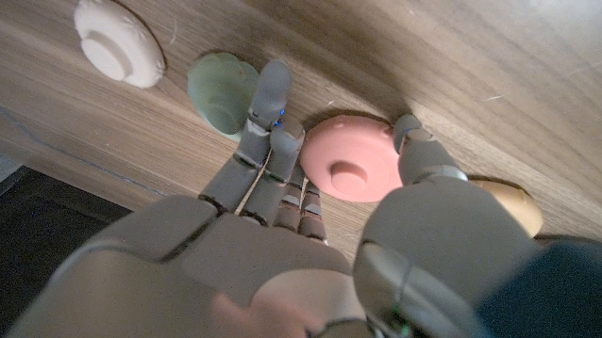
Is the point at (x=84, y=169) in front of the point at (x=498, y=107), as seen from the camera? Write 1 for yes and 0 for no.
0

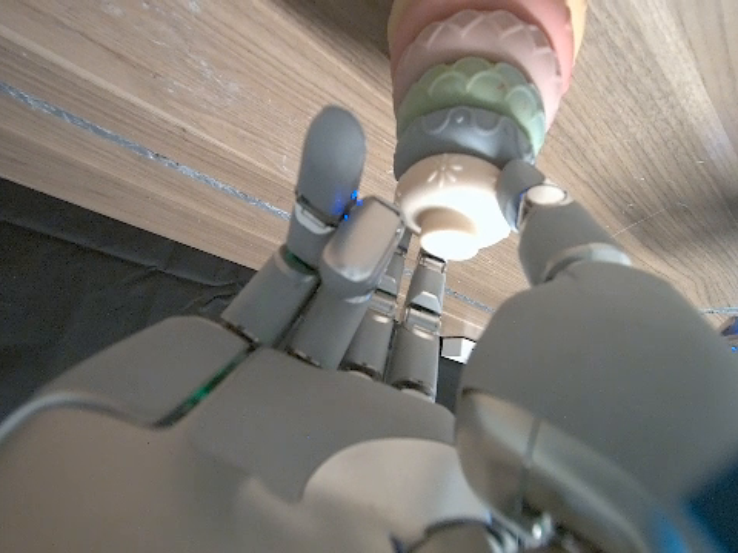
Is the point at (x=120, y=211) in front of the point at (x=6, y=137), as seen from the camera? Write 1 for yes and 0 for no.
0

